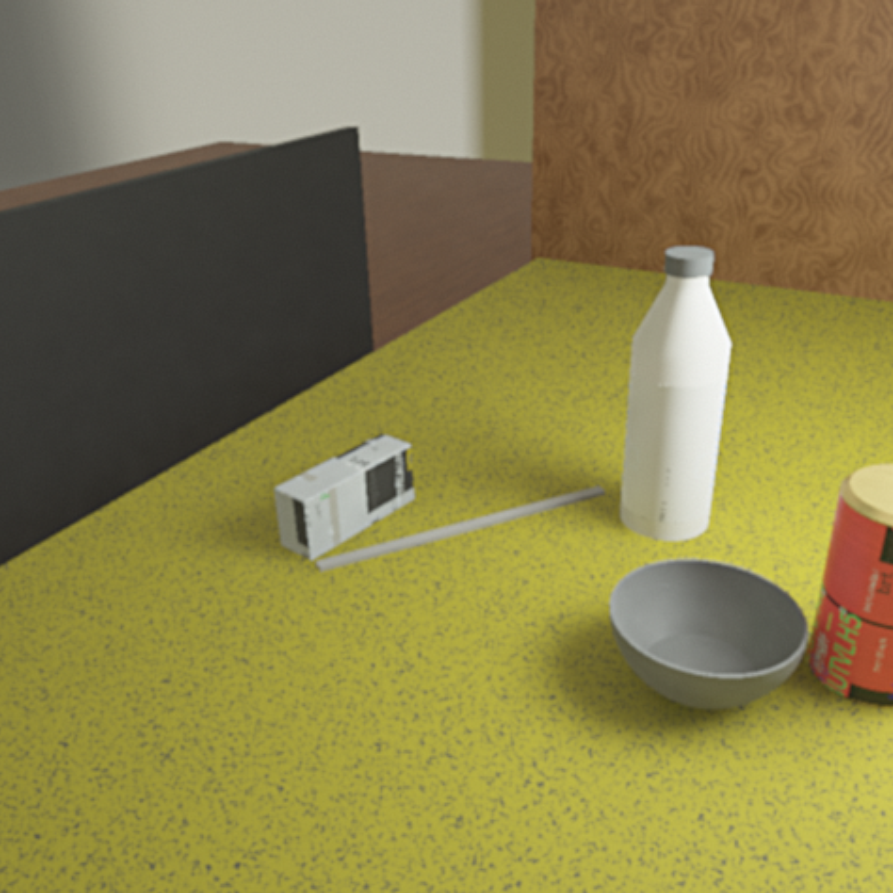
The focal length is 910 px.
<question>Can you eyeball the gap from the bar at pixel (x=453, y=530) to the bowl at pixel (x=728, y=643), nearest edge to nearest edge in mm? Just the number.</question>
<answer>149</answer>
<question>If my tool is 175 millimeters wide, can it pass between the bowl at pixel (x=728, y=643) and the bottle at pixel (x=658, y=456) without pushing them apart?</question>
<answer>No.</answer>
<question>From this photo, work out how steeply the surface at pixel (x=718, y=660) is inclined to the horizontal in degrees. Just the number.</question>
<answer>0</answer>
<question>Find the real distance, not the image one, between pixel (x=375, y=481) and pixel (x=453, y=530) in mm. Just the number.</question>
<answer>68</answer>
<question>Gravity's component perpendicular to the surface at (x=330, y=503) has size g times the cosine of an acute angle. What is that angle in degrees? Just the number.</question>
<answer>90</answer>
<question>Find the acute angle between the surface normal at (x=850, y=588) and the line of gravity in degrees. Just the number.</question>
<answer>90</answer>
